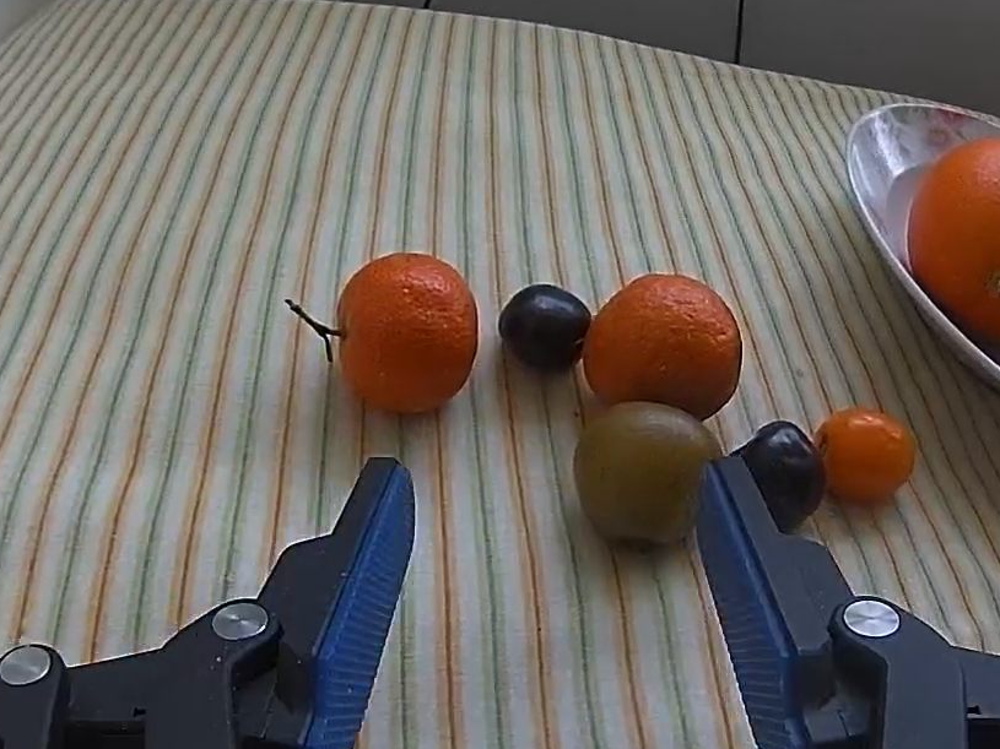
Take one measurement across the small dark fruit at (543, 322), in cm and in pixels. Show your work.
Actual size ≈ 2.1 cm
Edge pixels: (529, 366), (556, 286)
Size in pixels = √((556 − 529)² + (366 − 286)²) = 84 px
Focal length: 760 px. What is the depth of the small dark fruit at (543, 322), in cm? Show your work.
Distance = focal length × actual size / size in pixels = 760 × 2.1 / 84 = 19.0 cm
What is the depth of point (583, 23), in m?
0.473
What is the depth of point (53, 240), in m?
0.190
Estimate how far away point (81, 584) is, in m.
0.126
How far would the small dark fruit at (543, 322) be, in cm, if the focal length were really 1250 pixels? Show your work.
Distance = focal length × actual size / size in pixels = 1250 × 2.1 / 84 = 31.2 cm
